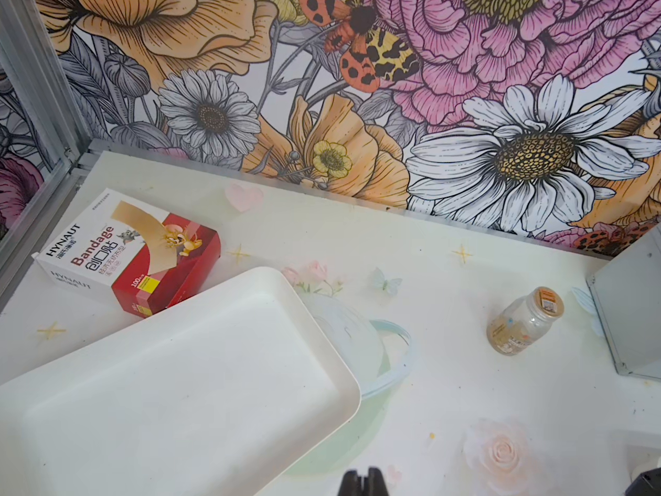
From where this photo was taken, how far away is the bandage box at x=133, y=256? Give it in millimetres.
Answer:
It's roughly 363 mm from the lens.
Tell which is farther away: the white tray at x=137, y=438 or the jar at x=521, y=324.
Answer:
Farther: the jar
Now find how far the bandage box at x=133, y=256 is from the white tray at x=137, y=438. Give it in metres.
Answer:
About 0.17 m, straight-line.
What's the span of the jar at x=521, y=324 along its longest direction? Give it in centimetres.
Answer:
It's about 10 cm long.
